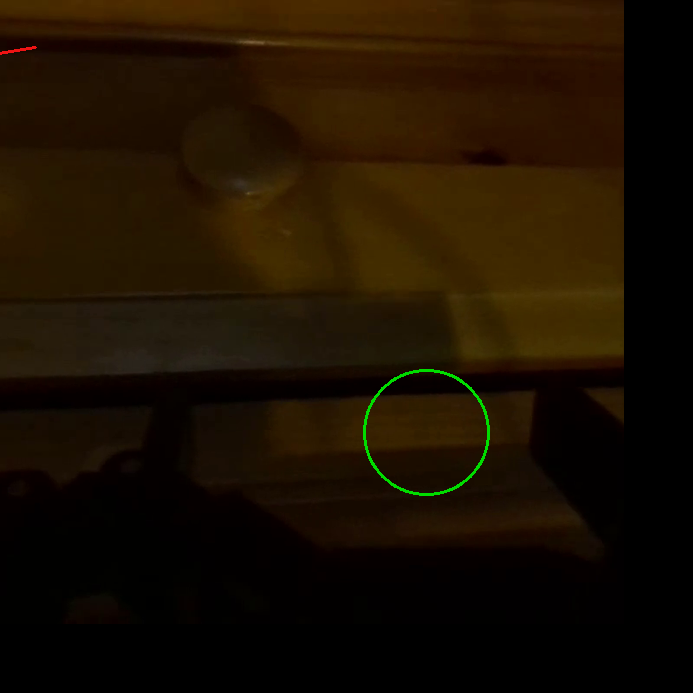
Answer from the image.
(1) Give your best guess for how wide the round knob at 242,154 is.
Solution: 47 millimetres
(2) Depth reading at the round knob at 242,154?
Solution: 231 millimetres
